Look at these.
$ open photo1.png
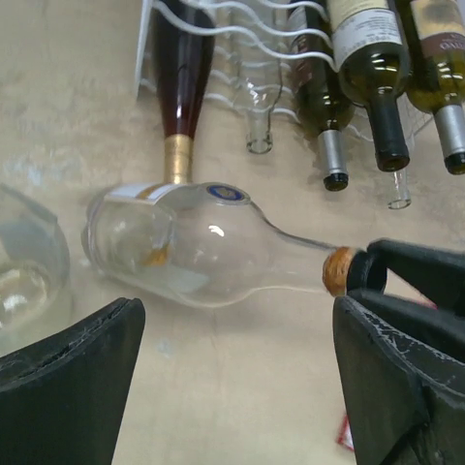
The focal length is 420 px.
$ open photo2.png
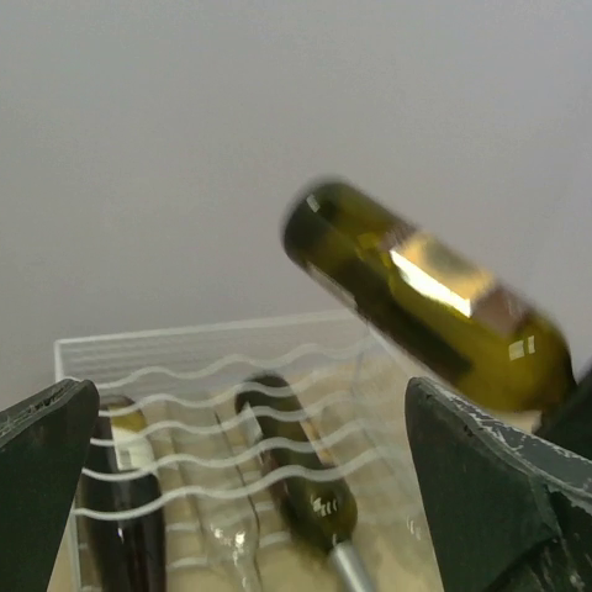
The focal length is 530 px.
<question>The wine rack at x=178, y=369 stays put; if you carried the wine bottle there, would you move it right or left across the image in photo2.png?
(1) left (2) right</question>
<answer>(1)</answer>
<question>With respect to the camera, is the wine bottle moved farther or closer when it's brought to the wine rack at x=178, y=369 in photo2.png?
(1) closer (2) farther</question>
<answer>(2)</answer>
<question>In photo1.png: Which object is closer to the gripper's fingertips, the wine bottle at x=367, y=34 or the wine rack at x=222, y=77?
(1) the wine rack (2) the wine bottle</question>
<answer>(2)</answer>
